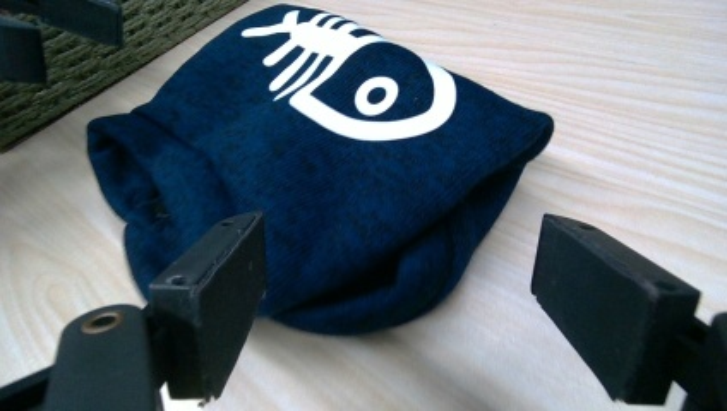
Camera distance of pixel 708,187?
6.6 in
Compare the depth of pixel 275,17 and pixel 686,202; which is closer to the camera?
Pixel 686,202
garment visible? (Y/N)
Y
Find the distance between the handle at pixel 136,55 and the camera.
Not found
